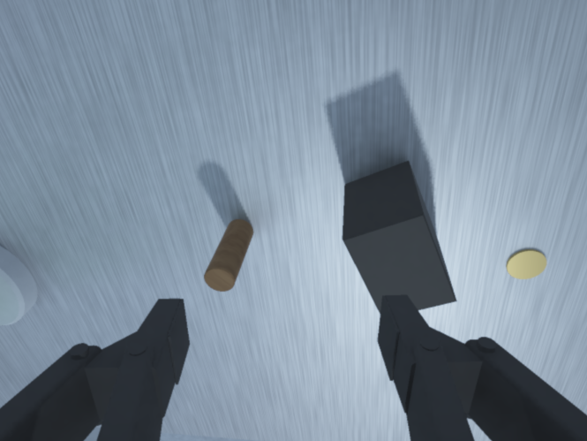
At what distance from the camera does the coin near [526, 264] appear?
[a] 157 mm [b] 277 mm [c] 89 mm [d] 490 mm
b
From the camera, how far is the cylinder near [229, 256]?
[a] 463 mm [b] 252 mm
b
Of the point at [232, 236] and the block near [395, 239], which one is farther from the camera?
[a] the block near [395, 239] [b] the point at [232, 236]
b
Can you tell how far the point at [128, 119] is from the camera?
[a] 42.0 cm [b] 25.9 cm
b
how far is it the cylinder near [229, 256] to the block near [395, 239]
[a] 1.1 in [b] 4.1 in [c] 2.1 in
b
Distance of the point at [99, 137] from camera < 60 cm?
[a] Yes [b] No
a
